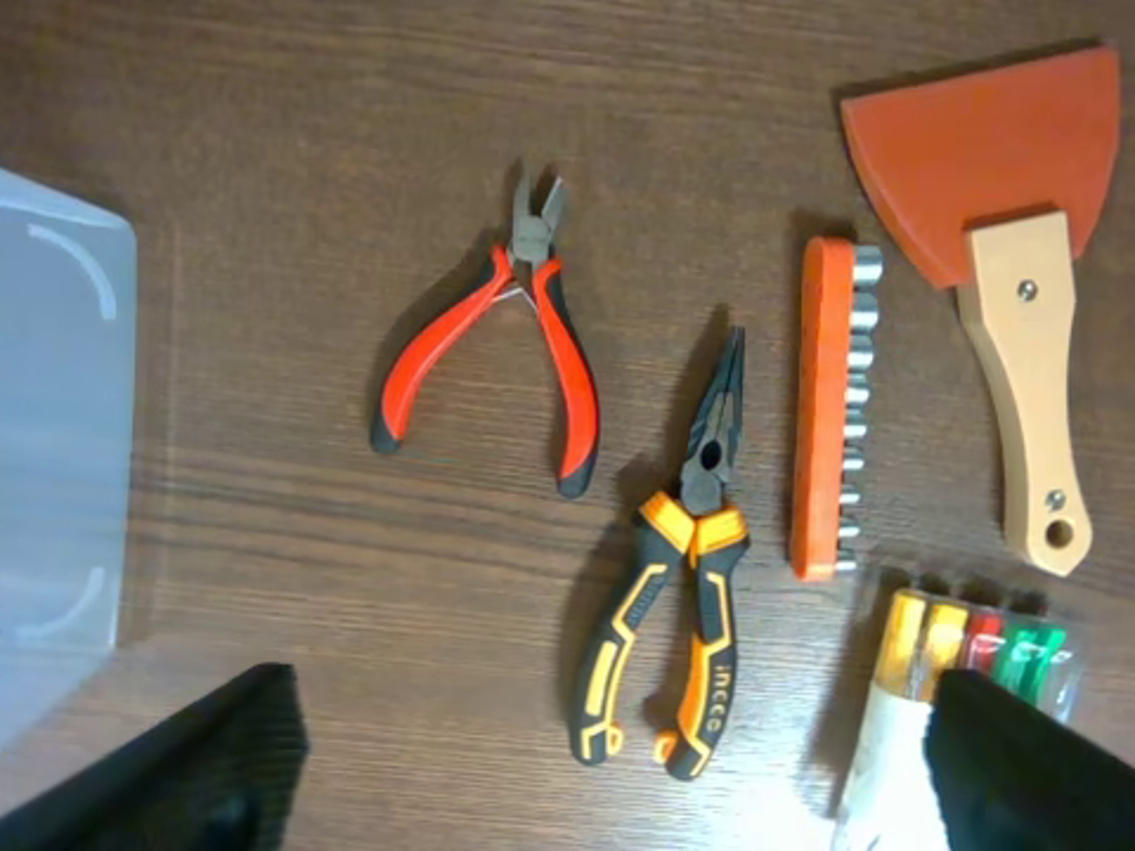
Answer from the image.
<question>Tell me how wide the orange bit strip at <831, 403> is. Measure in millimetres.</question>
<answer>25 mm.</answer>
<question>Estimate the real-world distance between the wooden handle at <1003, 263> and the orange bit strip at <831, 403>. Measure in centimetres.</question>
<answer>7.6 cm.</answer>
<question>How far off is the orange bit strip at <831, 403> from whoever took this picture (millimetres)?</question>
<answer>266 mm.</answer>
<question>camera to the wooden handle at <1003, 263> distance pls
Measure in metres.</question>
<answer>0.263 m.</answer>
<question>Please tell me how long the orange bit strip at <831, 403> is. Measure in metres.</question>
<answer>0.120 m.</answer>
